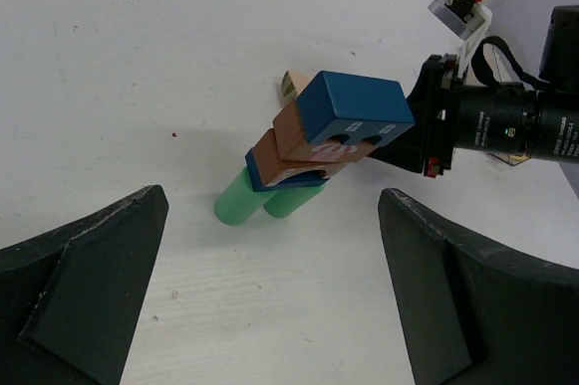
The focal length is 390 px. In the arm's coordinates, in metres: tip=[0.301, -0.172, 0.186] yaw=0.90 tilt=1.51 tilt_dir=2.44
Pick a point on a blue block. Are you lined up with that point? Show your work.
Blue block: at (355, 106)
Where the gripper would land if lowered straight down: (161, 299)
Error right in the picture ≈ 0.048 m
Error up in the picture ≈ 0.065 m
Picture right, in the arm's axes = (cos(yaw), sin(yaw)) = (cos(0.90), sin(0.90)) = (0.622, 0.783)
Picture up, in the arm's axes = (-sin(yaw), cos(yaw)) = (-0.783, 0.622)
Move = error right × picture right + error up × picture up = 0.048 × (0.622, 0.783) + 0.065 × (-0.783, 0.622) = (-0.021, 0.078) m
New position = tip + move = (0.301, -0.172) + (-0.021, 0.078) = (0.280, -0.094) m
Length of the move = √((-0.021)² + 0.078²) = 0.081 m
Lined up (within 0.02 m)? 0.081 ≥ 0.02, so no
